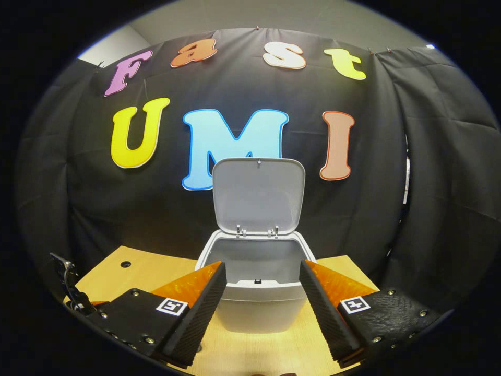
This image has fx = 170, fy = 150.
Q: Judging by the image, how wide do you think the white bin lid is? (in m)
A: 0.185
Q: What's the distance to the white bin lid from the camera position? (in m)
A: 0.328
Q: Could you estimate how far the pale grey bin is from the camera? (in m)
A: 0.383
